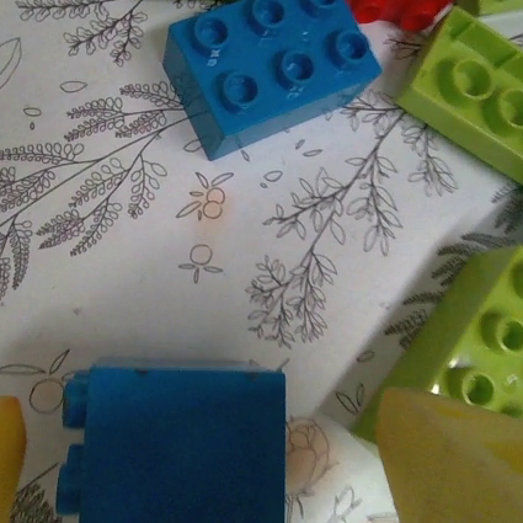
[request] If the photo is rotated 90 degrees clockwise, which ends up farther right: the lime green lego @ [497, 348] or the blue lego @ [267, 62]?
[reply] the blue lego
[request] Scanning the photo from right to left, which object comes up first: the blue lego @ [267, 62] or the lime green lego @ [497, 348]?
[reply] the lime green lego
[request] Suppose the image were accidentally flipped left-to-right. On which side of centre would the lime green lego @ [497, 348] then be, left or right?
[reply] left
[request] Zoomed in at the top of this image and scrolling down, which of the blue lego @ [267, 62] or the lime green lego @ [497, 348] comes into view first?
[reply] the blue lego
